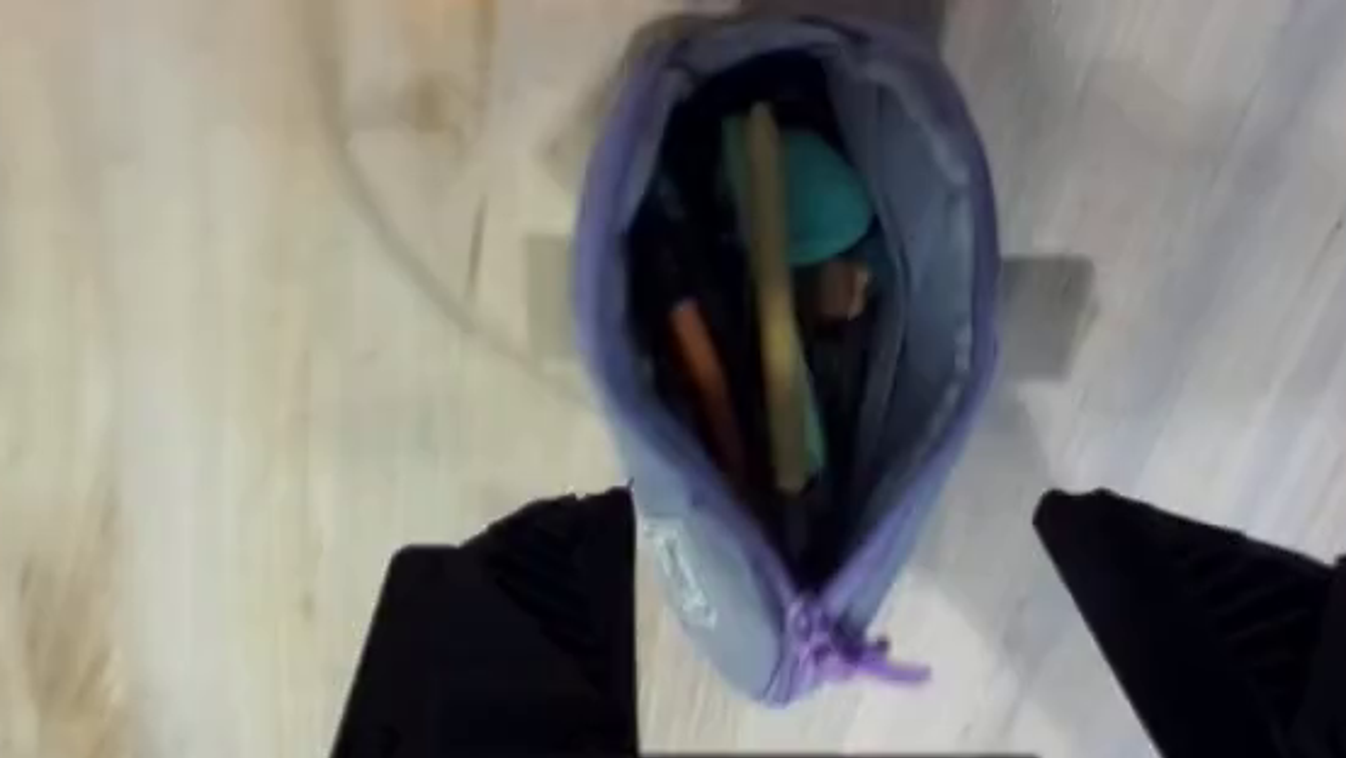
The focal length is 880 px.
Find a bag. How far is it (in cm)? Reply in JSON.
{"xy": [776, 606], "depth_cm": 25.4}
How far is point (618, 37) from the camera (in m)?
0.275
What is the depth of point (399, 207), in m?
0.303
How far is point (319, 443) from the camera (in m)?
0.344
